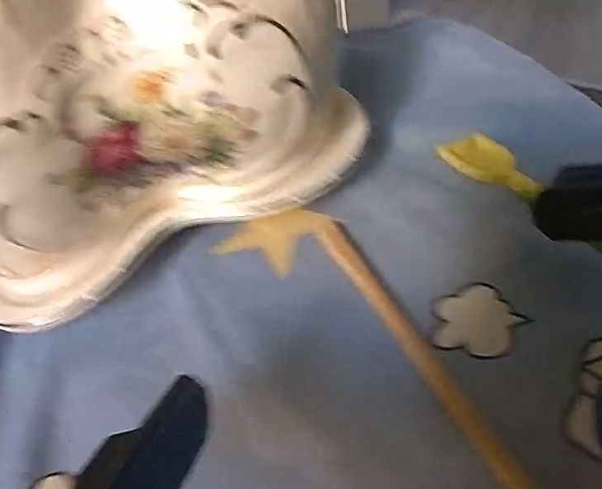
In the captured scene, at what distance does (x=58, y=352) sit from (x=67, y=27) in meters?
0.12

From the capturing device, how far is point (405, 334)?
0.532ft

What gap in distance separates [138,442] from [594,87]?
1.41 metres

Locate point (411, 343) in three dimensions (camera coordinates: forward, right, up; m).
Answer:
(0.160, 0.035, -0.032)

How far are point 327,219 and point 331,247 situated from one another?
16mm

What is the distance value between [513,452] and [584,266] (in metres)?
0.08

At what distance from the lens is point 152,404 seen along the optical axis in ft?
0.52

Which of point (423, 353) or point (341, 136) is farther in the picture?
point (341, 136)

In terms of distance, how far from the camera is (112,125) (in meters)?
0.15

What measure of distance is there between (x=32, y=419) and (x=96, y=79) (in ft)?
0.39

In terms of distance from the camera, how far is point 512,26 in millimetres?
1451

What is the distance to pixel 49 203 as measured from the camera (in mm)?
146

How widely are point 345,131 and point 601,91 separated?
4.103ft

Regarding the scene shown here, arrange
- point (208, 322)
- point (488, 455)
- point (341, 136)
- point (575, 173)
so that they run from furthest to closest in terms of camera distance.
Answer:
1. point (341, 136)
2. point (208, 322)
3. point (575, 173)
4. point (488, 455)

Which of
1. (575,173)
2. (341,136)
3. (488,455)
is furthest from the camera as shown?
(341,136)

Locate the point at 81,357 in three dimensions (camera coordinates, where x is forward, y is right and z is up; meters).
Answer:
(0.176, -0.083, -0.041)

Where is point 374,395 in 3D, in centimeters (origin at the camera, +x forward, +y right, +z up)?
(14.9, 2.1, -4.6)

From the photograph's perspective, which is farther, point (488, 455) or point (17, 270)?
point (17, 270)

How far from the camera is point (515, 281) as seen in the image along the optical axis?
0.17 meters

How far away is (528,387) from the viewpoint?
0.462ft

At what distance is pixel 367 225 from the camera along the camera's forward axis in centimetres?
19.9

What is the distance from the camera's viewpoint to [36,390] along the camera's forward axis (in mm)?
168

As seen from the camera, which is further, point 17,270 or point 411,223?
point 411,223
